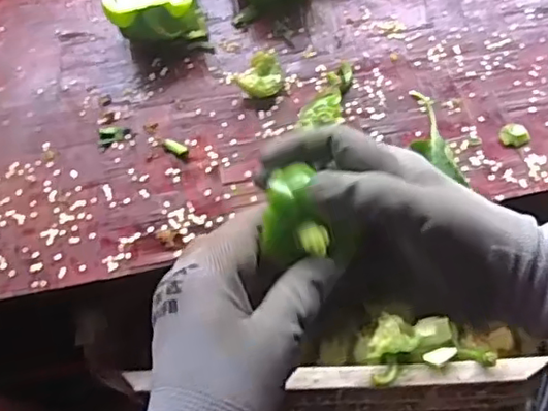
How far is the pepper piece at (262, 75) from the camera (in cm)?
55.1
